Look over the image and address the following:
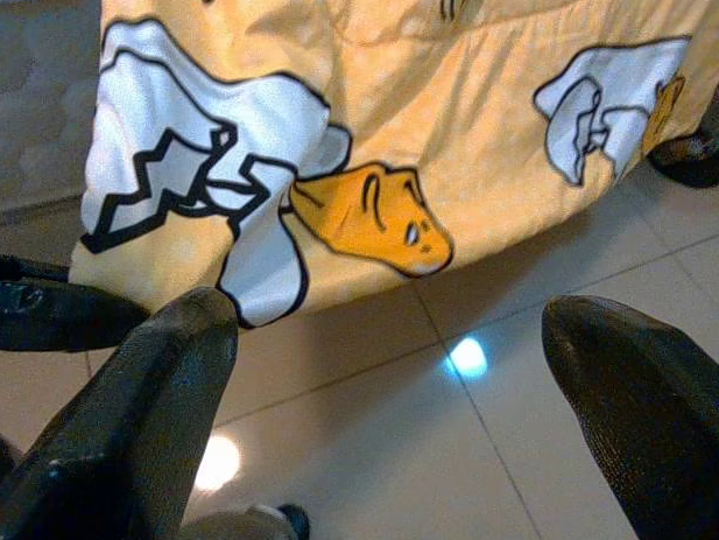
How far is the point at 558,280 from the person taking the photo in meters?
0.864

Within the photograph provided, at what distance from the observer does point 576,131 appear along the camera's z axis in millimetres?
544

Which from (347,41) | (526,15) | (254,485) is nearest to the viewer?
(347,41)

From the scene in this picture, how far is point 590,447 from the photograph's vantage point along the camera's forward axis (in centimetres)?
9.1

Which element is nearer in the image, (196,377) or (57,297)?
(196,377)

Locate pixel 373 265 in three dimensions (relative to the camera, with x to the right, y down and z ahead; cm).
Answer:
(1.0, -0.3, 35.6)

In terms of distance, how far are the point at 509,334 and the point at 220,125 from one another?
674 millimetres

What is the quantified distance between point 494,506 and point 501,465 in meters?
0.058

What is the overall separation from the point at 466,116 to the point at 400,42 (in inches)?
3.83

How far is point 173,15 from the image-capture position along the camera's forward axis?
0.853 feet

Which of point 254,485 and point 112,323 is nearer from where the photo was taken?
point 112,323

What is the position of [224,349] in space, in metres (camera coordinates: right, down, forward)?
(-0.027, 0.016, 0.096)

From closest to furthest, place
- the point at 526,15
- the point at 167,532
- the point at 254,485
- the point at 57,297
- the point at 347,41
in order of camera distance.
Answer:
the point at 167,532
the point at 57,297
the point at 347,41
the point at 526,15
the point at 254,485

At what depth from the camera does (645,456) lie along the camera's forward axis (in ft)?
0.243

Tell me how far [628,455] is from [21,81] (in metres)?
0.566

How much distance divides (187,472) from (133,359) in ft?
0.076

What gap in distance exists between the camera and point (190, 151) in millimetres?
247

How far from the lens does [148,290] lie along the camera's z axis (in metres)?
0.208

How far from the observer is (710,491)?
62mm

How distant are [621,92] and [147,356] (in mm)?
658

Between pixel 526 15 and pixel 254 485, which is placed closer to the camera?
pixel 526 15

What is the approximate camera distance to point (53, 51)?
43.6 cm

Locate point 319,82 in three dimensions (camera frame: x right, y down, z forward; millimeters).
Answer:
(-26, -123, 308)
